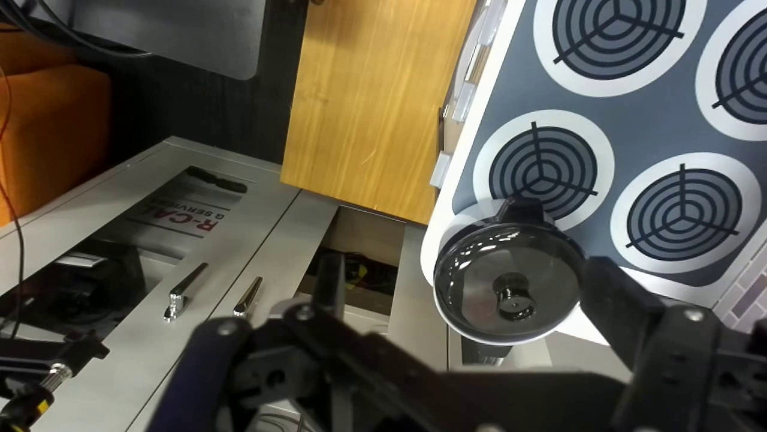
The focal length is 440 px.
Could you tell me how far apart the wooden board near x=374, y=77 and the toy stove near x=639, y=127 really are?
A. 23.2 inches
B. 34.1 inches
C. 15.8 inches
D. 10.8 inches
A
